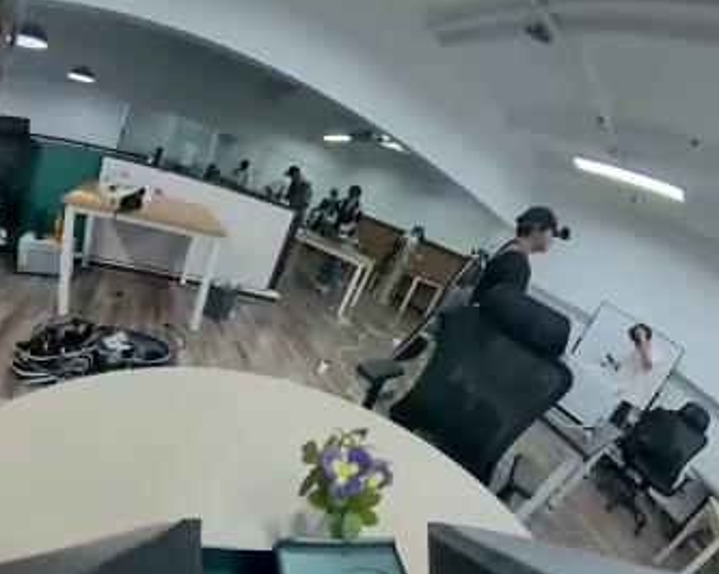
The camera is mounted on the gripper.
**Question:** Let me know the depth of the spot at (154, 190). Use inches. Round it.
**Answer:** ~99 inches

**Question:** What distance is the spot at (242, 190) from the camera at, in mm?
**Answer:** ~3108 millimeters

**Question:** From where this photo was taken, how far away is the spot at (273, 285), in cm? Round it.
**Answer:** ~372 centimeters

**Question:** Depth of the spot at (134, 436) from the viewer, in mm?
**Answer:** ~368 millimeters

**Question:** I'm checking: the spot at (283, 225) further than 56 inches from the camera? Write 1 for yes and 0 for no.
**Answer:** 1

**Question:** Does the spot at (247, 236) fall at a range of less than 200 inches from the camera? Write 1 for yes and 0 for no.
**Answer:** 1

